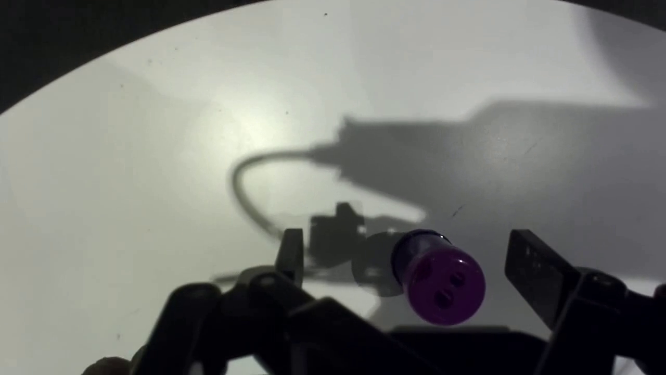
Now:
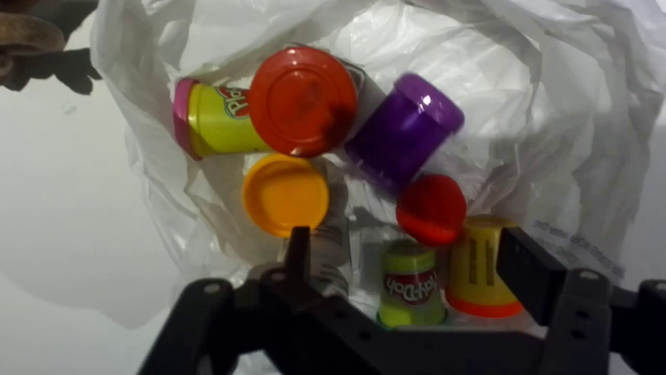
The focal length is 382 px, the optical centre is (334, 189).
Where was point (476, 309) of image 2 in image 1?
out of view
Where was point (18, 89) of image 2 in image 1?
out of view
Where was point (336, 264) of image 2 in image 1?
out of view
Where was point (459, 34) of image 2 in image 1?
out of view
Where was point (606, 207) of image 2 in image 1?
out of view
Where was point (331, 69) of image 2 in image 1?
out of view
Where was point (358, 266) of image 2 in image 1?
out of view
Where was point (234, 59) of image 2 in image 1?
out of view
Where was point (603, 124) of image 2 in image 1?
out of view
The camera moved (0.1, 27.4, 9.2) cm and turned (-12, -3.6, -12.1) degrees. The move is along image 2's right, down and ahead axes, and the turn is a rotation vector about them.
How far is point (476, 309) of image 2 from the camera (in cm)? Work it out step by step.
In image 1: out of view, so can't triangulate
Estimated depth ~ 24.3 cm
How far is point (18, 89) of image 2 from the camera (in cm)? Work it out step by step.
In image 1: out of view, so can't triangulate
Estimated depth ~ 26.9 cm
